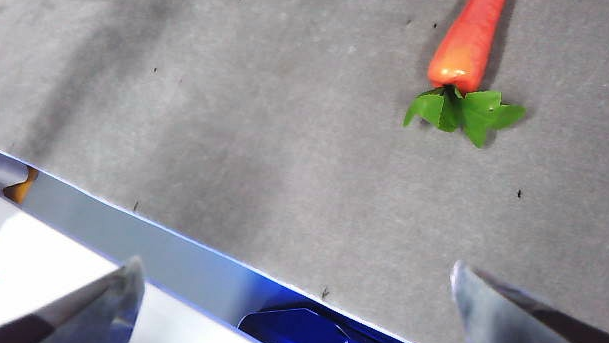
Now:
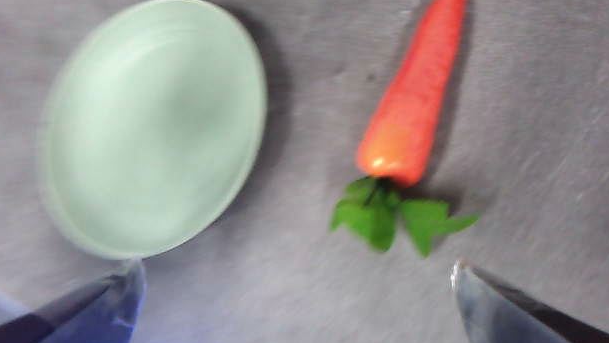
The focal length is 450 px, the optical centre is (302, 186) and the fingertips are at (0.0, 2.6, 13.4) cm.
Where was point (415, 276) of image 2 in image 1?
[469, 166]
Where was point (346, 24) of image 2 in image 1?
out of view
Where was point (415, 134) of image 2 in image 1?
[475, 50]
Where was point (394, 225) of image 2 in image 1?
[455, 121]
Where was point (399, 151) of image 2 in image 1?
[462, 63]
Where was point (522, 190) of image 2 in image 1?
[557, 100]
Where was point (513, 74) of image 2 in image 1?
[549, 20]
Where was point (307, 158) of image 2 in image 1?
[381, 86]
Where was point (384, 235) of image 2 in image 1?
[448, 126]
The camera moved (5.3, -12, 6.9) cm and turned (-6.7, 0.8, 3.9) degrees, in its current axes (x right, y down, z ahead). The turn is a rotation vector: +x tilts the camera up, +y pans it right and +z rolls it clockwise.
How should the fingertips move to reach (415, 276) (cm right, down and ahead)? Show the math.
Match in image 1: (469, 166)
Lens distortion: small
Without the rotation = (469, 166) rotated by (6.7, -0.8, -3.9) degrees = (461, 102)
Disparity in y = 102 − 276 = -174 px
Pixels from centre = 102 − 186 = -84 px
Depth = (focal length × move down − pixels from centre × move ahead) / disparity = (450 × (-12) − (-84) × 6.9) / (-174) = (-5400 − (-579.6)) / (-174) = -4820.4 / (-174) = 27.7 cm
Right of the camera = (x − centre x) × depth / focal length = (415 − 302) × 27.7 / 450 = 7.0 cm
Down from the camera = (y − centre y) × depth / focal length = (276 − 186) × 27.7 / 450 = 5.5 cm
Offset = (right, down, depth) − fingertips = (7.0, 5.5, 27.7) − (0.0, 2.6, 13.4) = (7.0, 2.9, 14.3) cm
Is that point where the fingertips would close? no
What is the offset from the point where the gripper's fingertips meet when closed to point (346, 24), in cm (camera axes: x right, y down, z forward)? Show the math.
Match in image 1: out of view, so can't triangulate
Depth by eye ≈ 32.6 cm
Right of the camera = (x − centre x) × depth / focal length = (346 − 302) × 32.6 / 450 = 3.2 cm
Down from the camera = (y − centre y) × depth / focal length = (24 − 186) × 32.6 / 450 = -11.7 cm
Offset = (right, down, depth) − fingertips = (3.2, -11.7, 32.6) − (0.0, 2.6, 13.4) = (3.2, -14.3, 19.2) cm
Is that point where the fingertips would close? no
